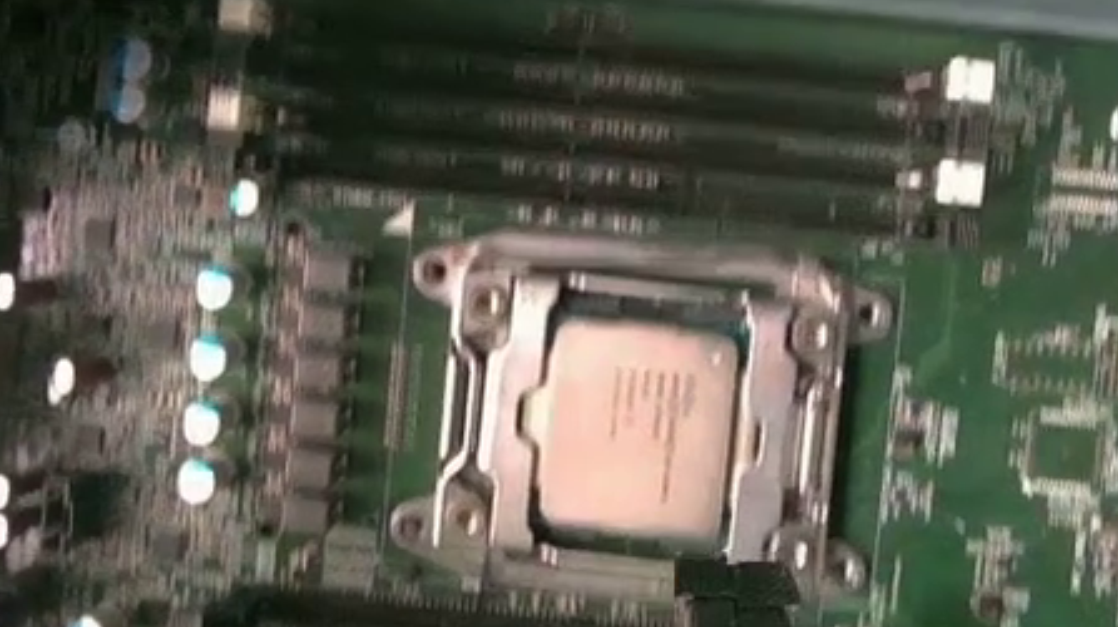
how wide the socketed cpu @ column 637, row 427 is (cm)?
4.5 cm

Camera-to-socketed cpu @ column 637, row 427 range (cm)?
21.1 cm

